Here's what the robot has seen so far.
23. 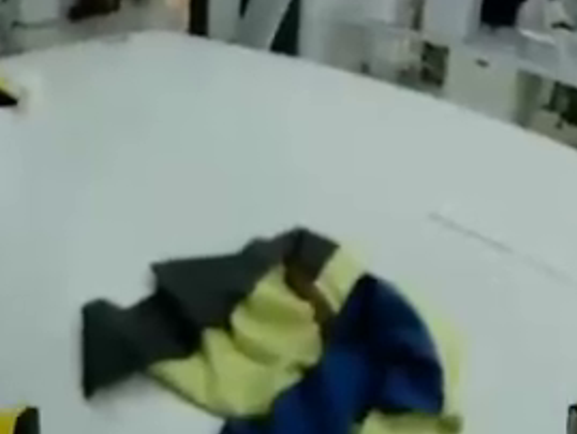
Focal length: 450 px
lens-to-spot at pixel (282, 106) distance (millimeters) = 1003
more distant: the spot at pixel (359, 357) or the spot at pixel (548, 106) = spot at pixel (548, 106)
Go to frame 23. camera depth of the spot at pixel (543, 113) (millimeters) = 2854
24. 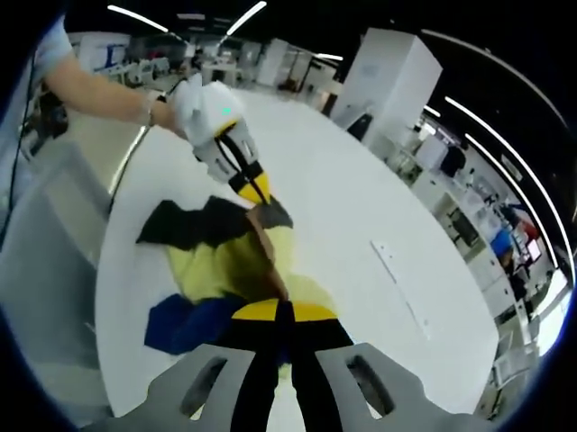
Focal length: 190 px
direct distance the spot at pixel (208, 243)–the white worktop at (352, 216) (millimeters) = 365
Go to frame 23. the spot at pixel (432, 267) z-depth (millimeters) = 520
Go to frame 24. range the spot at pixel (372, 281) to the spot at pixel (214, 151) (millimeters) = 373
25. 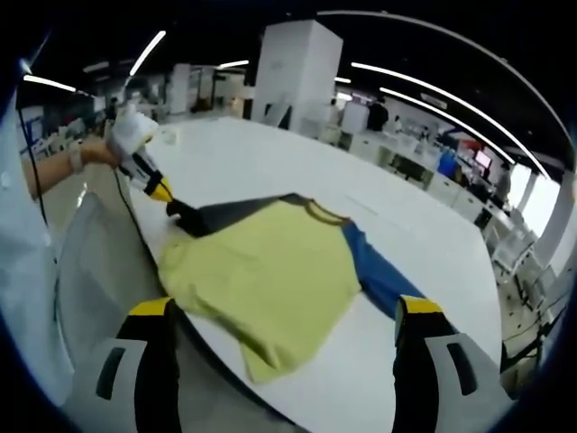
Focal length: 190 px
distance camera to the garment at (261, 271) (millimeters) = 324
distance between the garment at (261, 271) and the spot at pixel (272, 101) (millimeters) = 3185
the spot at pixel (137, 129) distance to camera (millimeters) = 211
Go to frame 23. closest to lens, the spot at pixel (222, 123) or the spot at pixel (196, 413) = spot at pixel (196, 413)
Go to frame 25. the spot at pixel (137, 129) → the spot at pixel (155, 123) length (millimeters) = 42
